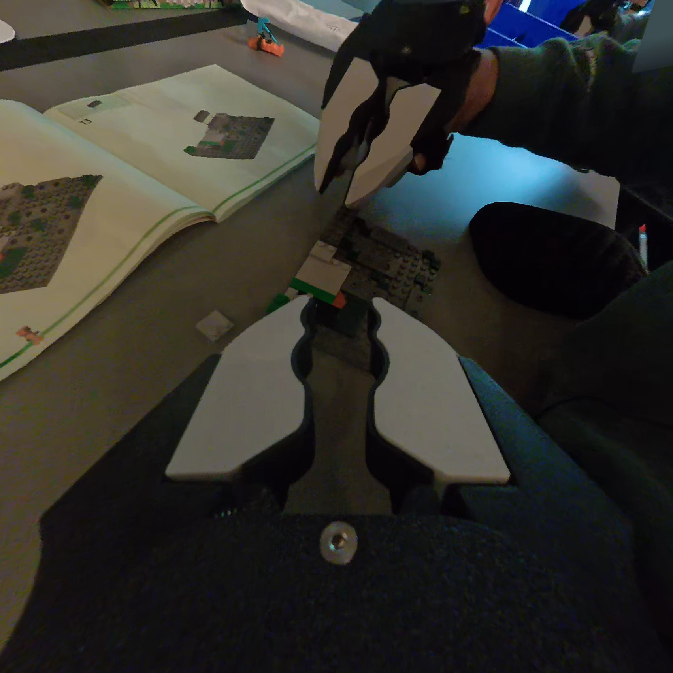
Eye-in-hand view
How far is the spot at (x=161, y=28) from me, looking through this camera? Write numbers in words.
Three hundred eighty-two millimetres.

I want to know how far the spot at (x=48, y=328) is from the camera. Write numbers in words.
One hundred seventy-seven millimetres.

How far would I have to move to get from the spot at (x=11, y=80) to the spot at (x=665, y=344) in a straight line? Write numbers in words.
Five hundred twenty-one millimetres.

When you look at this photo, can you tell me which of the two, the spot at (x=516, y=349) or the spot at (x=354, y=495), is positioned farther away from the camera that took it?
The spot at (x=516, y=349).

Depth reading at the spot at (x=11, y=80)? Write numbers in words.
Two hundred seventy-five millimetres.

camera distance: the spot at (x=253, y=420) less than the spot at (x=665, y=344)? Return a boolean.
True

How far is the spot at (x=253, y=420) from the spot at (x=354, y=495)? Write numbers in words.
One hundred eighteen millimetres.

